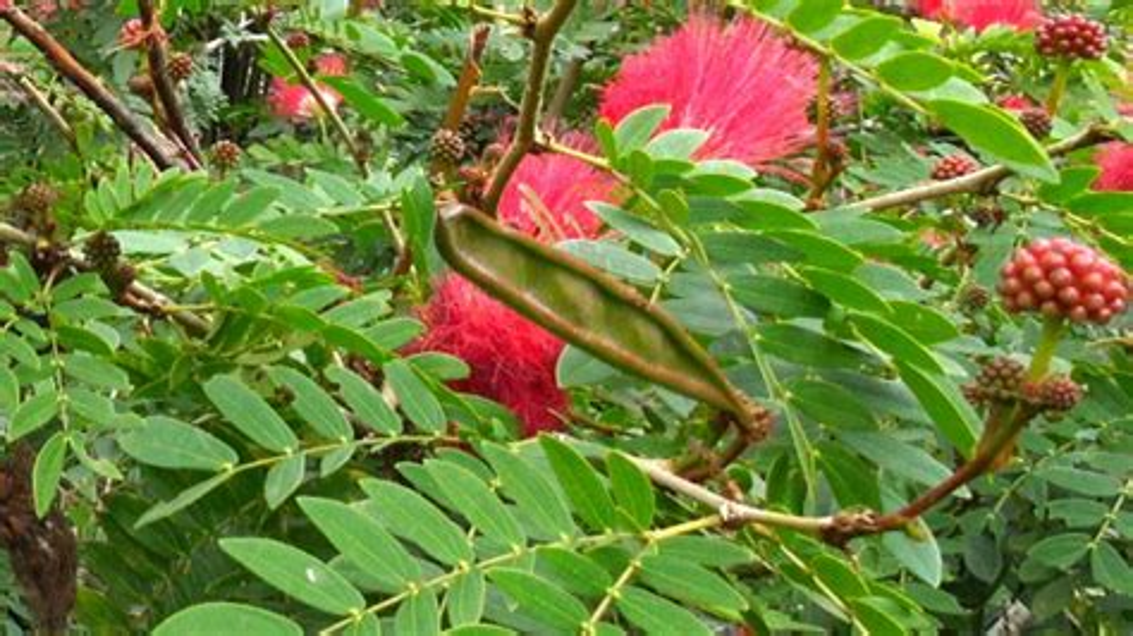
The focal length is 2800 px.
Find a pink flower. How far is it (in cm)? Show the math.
Location: (495, 323)
Edge pixels: (486, 395), (567, 135)
Span in the image = sqrt((567 - 486)^2 + (395 - 135)^2) = 272 px
Physical span: about 7.6 cm
Depth = focal length * physical span / span in the image = 2800 * 7.6 / 272 = 78.2 cm
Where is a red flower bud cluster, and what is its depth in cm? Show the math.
Location: (1064, 280)
Edge pixels: (1002, 271), (1127, 292)
Span in the image = sqrt((1127 - 1002)^2 + (292 - 271)^2) = 127 px
Physical span: about 2.9 cm
Depth = focal length * physical span / span in the image = 2800 * 2.9 / 127 = 63.9 cm
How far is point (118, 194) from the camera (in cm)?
78.9
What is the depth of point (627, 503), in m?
0.657
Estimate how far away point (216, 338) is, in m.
0.783
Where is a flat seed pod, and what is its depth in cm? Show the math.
Location: (586, 309)
Edge pixels: (438, 221), (766, 419)
Span in the image = sqrt((766 - 438)^2 + (419 - 221)^2) = 383 px
Physical span: about 9.3 cm
Depth = focal length * physical span / span in the image = 2800 * 9.3 / 383 = 68.0 cm
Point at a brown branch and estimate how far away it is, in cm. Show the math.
Location: (978, 175)
Edge pixels: (849, 206), (1112, 132)
Span in the image = sqrt((1112 - 849)^2 + (206 - 132)^2) = 273 px
Physical span: about 8.1 cm
Depth = focal length * physical span / span in the image = 2800 * 8.1 / 273 = 83.1 cm
